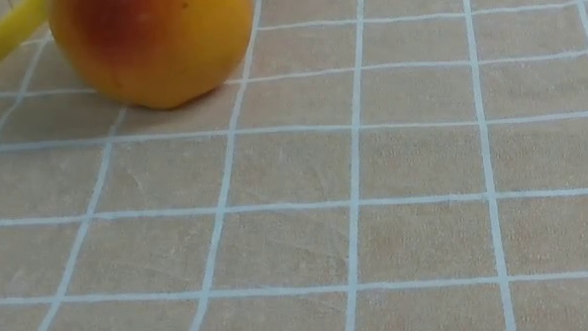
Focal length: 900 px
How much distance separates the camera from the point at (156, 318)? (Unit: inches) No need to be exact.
11 inches
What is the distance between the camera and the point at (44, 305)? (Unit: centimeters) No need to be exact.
30 centimeters
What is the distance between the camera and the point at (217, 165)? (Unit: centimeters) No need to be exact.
34 centimeters
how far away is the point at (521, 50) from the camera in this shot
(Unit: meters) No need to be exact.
0.37 meters
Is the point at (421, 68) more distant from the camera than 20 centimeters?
yes
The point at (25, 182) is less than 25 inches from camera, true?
yes
